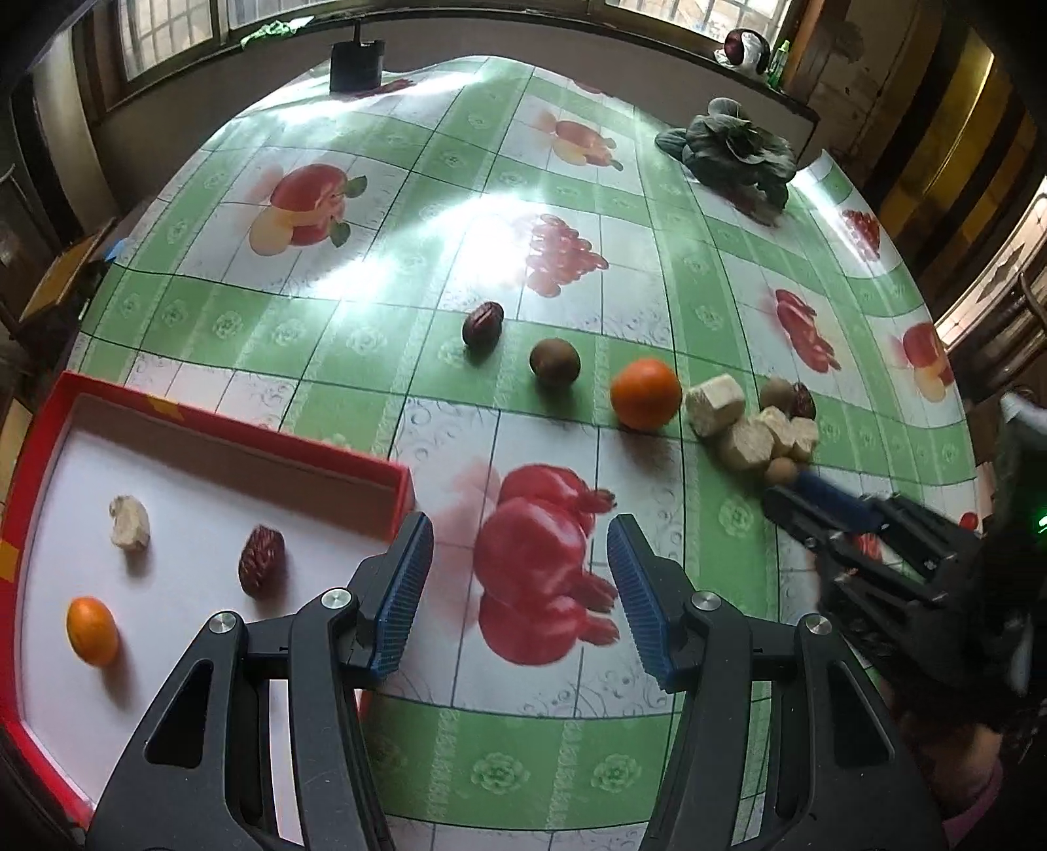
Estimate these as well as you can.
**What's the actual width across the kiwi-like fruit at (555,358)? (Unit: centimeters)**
2.4 cm

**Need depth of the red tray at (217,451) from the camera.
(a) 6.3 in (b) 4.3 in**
a

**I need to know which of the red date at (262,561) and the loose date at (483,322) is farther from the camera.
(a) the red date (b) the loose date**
b

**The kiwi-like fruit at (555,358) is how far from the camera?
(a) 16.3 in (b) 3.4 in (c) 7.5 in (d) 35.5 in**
c

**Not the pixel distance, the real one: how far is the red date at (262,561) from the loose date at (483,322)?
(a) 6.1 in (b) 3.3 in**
a

